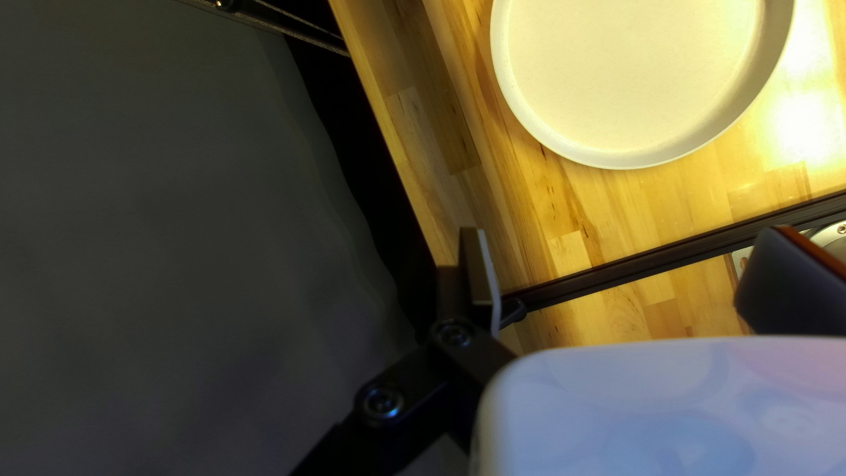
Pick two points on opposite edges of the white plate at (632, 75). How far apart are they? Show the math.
True size ≈ 22.5 cm
Edge pixels: (499, 84), (764, 84)
Size in pixels = 764 - 499 = 265 px
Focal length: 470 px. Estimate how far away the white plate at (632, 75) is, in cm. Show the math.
Distance = focal length * true size / size in pixels = 470 * 22.5 / 265 = 39.9 cm
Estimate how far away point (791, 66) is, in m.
0.41
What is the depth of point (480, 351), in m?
0.10
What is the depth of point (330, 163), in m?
0.62
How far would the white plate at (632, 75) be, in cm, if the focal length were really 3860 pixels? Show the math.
Distance = focal length * true size / size in pixels = 3860 * 22.5 / 265 = 327.7 cm
